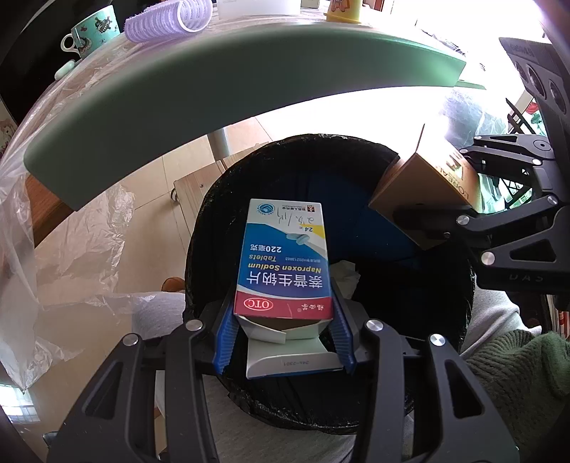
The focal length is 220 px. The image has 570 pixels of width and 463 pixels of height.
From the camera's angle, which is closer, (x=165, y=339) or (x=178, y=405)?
(x=178, y=405)

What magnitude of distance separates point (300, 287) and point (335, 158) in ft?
0.452

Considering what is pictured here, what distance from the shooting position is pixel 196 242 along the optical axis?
0.137 metres

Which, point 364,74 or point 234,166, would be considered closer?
point 364,74

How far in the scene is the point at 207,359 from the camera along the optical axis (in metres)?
0.064

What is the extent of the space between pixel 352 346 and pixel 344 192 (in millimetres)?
171

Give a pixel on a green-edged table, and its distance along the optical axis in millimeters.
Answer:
[213,89], 60 millimeters

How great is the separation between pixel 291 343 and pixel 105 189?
0.344 feet

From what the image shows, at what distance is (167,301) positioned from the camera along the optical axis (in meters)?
0.226

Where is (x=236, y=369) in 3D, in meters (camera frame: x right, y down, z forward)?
(-0.028, 0.082, 0.111)

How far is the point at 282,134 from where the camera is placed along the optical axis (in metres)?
1.050

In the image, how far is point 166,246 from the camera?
774 millimetres

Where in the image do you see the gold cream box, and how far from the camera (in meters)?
(423, 192), 0.103 meters

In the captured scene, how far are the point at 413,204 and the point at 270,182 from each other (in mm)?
119

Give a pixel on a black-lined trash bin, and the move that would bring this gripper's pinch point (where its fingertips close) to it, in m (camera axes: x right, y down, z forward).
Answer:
[415, 297], offset (0.146, 0.036, 0.071)

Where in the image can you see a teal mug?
(94, 32)

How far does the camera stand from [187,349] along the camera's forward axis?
62 millimetres

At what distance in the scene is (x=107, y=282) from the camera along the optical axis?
1.050 feet

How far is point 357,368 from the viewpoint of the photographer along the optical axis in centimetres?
6.3

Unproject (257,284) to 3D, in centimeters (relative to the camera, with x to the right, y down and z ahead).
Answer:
(-1.1, 2.3, 9.7)

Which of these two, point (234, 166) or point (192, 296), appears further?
point (234, 166)
